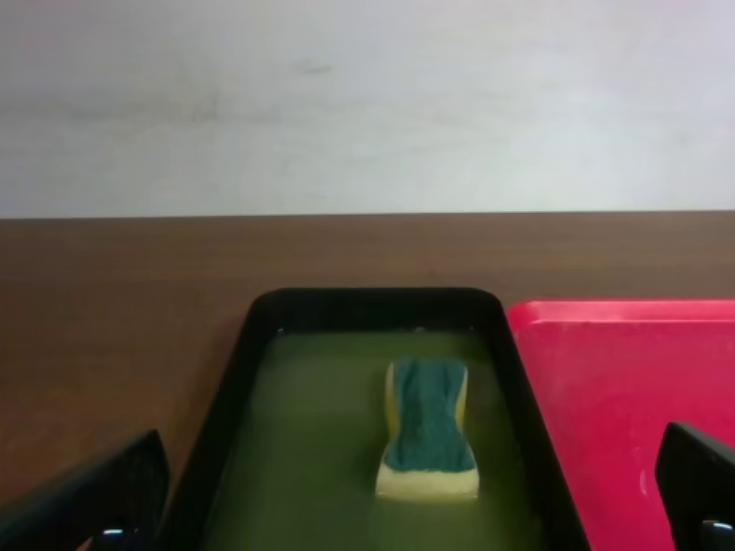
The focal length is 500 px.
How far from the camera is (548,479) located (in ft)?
0.83

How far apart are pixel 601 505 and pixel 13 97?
67.4 cm

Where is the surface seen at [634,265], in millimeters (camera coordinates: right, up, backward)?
(286, 11, -505)

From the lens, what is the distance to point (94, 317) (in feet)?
1.46

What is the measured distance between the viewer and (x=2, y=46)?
547 mm

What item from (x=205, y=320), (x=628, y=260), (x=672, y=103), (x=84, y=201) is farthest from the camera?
(x=84, y=201)

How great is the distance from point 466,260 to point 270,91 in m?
0.29

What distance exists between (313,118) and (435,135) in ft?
0.47

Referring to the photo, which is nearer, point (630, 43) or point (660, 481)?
point (660, 481)

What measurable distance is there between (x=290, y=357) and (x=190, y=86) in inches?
13.86

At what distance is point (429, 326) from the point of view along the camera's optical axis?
0.40 meters

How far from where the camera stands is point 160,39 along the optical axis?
1.775 feet

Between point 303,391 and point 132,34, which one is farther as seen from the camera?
point 132,34

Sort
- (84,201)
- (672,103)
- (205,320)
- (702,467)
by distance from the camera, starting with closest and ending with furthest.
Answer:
(702,467)
(205,320)
(672,103)
(84,201)

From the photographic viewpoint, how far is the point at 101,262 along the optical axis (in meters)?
0.53

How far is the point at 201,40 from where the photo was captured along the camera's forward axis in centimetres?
54.1

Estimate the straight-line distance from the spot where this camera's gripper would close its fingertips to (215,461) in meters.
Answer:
0.22

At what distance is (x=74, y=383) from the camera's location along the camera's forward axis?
1.224 ft

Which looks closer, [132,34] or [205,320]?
[205,320]

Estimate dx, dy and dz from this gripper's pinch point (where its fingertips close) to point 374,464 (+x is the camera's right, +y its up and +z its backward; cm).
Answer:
(-0.4, -7.8, -19.9)

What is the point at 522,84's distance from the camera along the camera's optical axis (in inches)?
21.98

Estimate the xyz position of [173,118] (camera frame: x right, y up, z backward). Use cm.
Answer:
(-21.6, 17.6, -58.0)

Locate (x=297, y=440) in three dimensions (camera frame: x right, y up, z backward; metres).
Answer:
(-0.042, -0.102, -0.312)

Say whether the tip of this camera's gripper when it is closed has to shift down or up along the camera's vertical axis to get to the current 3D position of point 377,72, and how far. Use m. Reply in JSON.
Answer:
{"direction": "up", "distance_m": 0.260}

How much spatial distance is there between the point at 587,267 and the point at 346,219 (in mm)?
286

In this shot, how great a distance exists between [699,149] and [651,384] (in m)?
0.41

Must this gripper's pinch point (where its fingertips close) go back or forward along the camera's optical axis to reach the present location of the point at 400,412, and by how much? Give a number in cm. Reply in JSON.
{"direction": "forward", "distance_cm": 20.7}
